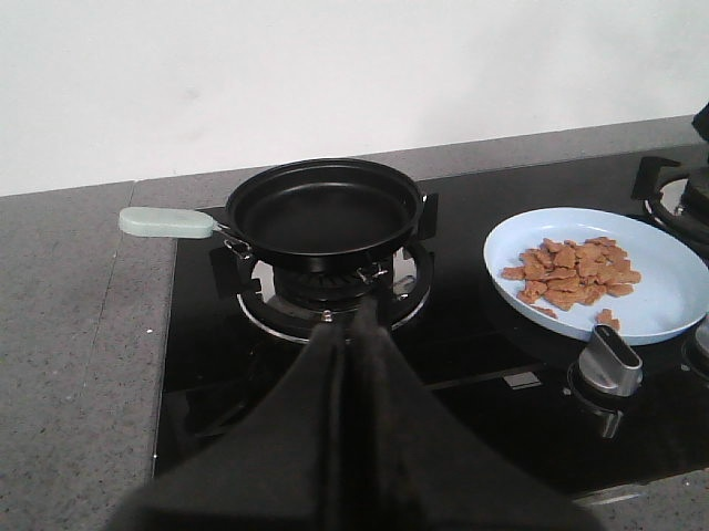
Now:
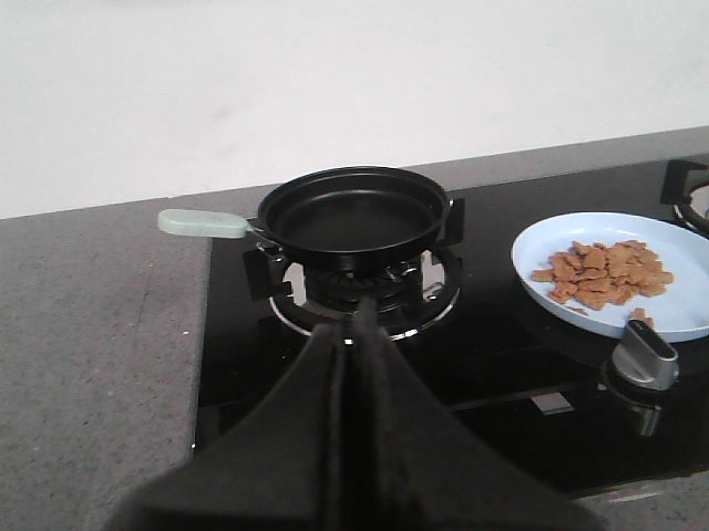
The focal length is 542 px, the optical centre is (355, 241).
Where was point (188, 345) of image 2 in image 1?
[152, 345]
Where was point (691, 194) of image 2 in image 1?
[662, 189]
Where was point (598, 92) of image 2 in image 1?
[574, 80]
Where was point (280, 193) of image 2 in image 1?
[250, 185]
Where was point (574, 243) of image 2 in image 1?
[545, 240]
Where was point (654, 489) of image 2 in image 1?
[613, 496]
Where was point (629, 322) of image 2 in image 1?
[596, 327]
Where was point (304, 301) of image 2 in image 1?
[272, 298]
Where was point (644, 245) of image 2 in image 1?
[613, 242]
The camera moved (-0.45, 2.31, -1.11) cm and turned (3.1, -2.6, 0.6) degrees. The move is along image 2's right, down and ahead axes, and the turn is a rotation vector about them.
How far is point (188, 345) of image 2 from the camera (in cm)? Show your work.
Same point in image 1: (152, 345)
Lens distortion: small
Without the rotation = (152, 345) rotated by (-3.1, 2.6, -0.6) degrees = (179, 376)
Shift in y = 376 - 345 = 31 px
Pixels from centre = 376 - 241 = 135 px
Depth = (focal length * move down - pixels from centre * move ahead) / shift = (542 * 2.31 - 135 * (-1.11)) / 31 = (1252.02 - (-149.85)) / 31 = 1401.87 / 31 = 45.2 cm
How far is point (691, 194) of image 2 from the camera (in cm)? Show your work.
Same point in image 1: (662, 189)
Lens distortion: small
Without the rotation = (662, 189) rotated by (-3.1, 2.6, -0.6) degrees = (694, 214)
Shift in y = 214 - 194 = 20 px
Pixels from centre = 214 - 241 = -27 px
Depth = (focal length * move down - pixels from centre * move ahead) / shift = (542 * 2.31 - (-27) * (-1.11)) / 20 = (1252.02 - 29.97) / 20 = 1222.05 / 20 = 61.1 cm
